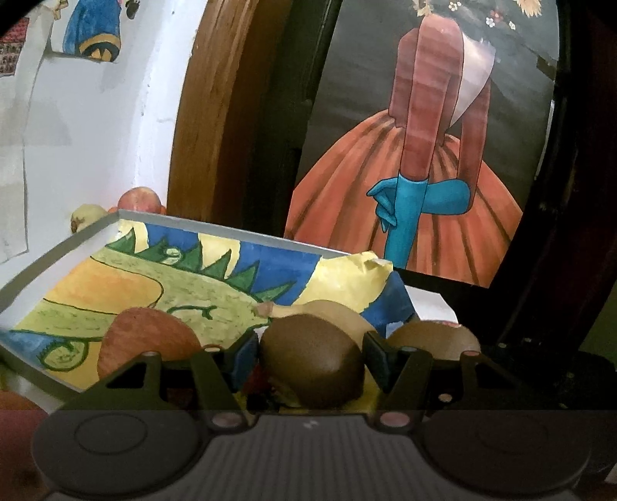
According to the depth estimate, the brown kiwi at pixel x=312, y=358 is 11.8 cm from the camera.
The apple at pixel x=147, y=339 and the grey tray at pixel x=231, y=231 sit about 23.1 cm from each other.
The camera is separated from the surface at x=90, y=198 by 28.7 cm.
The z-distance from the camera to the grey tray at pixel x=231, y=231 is 33.4 cm.
